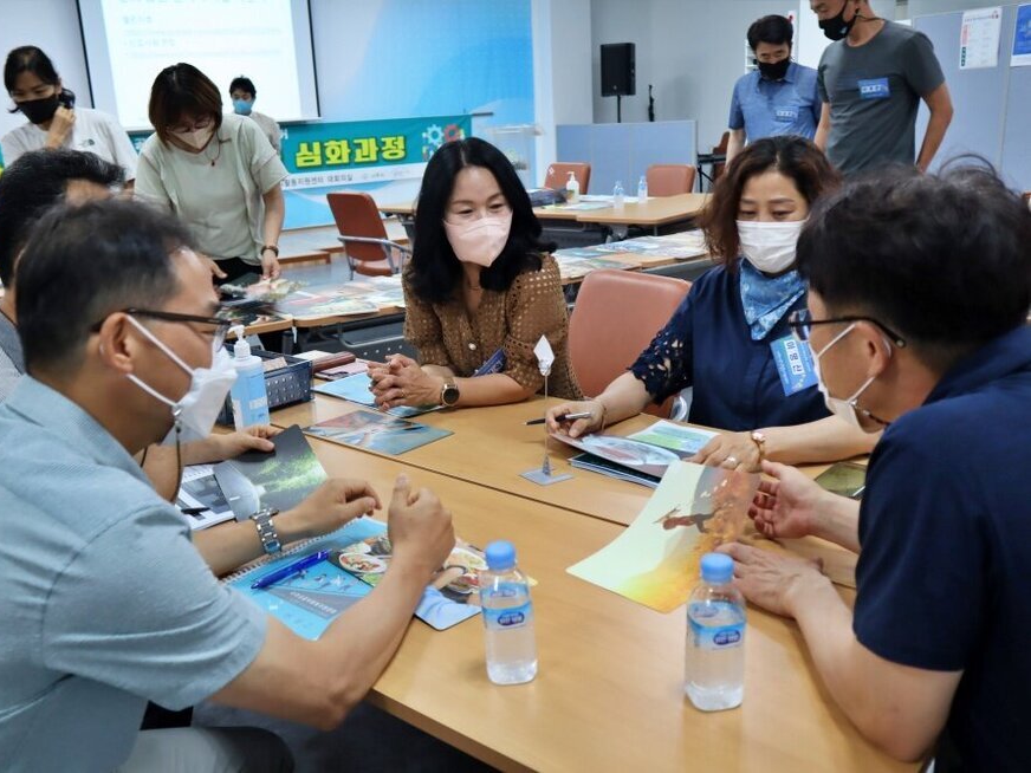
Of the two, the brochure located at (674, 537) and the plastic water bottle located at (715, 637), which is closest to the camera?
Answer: plastic water bottle
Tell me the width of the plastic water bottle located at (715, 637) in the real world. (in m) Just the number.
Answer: 0.06
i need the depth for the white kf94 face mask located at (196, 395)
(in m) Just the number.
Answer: 1.32
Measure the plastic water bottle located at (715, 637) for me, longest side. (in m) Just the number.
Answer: 0.16
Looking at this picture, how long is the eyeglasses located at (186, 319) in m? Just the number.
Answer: 0.16
